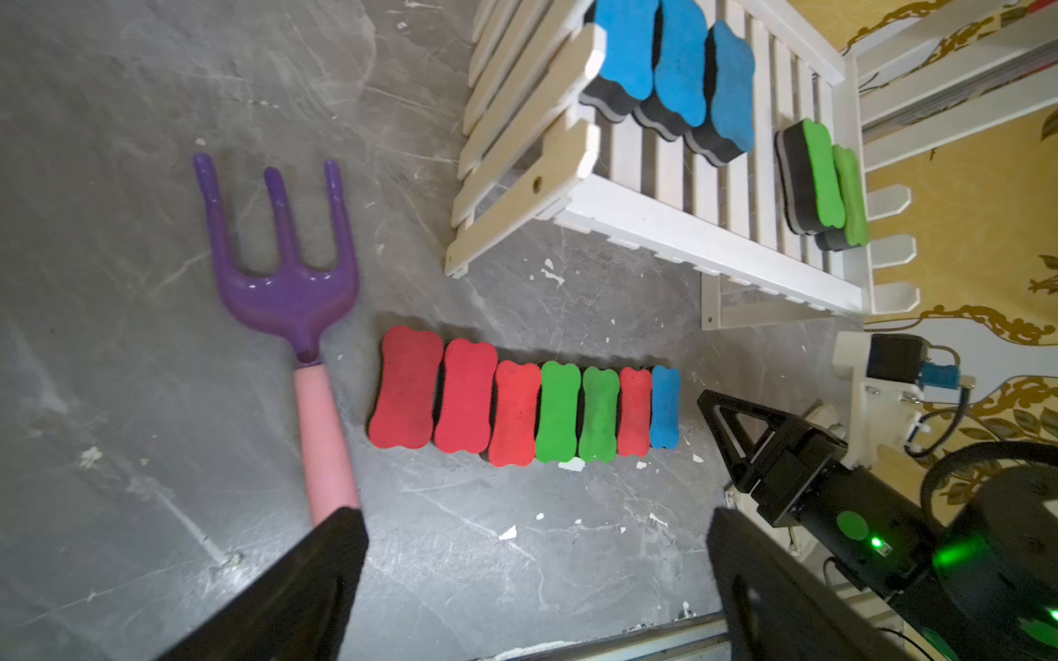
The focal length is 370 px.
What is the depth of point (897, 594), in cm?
20.8
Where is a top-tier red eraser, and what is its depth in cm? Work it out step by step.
Location: (512, 448)
Edges: (496, 413), (536, 416)
Size in the image = √((536 − 496)² + (416 − 413)²) = 40 px
True size ≈ 3.1 cm
Distance from the camera = focal length × true size / size in the image = 370 × 3.1 / 40 = 28.7 cm
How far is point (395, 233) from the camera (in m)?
0.260
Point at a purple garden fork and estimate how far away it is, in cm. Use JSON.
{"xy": [288, 304], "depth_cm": 21.7}
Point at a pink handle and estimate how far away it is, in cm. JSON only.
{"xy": [325, 450], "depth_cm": 21.0}
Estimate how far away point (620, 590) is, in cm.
31.9
